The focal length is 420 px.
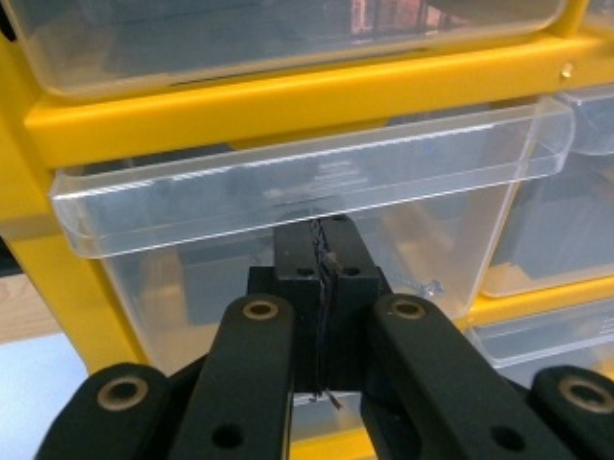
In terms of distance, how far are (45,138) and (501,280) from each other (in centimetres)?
15.3

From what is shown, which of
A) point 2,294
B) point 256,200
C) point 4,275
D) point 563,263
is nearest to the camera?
point 256,200

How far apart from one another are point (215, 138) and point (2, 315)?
0.349 metres

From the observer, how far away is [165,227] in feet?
0.253

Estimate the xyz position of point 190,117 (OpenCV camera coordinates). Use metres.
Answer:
(-0.024, -0.023, 0.085)

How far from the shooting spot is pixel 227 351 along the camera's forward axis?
6.3 centimetres

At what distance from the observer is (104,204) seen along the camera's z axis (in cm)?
7.1

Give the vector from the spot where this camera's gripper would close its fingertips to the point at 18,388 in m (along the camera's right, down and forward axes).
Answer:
(-0.192, 0.098, 0.146)

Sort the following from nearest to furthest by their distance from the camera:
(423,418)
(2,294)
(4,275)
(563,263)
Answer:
1. (423,418)
2. (563,263)
3. (2,294)
4. (4,275)

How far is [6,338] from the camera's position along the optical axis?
0.308 meters

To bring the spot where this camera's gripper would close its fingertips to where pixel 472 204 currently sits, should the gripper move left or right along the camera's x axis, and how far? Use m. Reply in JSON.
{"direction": "right", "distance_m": 0.046}

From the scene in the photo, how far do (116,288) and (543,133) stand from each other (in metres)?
0.117

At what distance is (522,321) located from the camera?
0.174 metres

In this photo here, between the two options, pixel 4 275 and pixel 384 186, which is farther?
pixel 4 275

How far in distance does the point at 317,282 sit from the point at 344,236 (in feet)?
0.061

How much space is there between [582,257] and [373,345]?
125 mm

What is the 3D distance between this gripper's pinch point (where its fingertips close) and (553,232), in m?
0.093

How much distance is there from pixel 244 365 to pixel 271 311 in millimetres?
15

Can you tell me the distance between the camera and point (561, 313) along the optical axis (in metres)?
0.177

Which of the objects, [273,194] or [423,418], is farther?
[273,194]

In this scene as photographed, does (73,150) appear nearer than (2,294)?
Yes

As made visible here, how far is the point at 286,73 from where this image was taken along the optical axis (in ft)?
0.293

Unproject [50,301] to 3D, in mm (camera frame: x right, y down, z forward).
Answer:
(-68, 19, 104)

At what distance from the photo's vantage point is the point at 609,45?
10.2cm

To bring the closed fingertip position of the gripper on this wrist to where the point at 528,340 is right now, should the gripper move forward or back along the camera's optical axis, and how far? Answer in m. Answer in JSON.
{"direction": "forward", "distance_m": 0.060}

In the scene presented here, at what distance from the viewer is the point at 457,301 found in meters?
0.155

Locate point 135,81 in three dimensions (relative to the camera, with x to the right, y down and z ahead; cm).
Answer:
(-3.5, -3.0, 8.1)
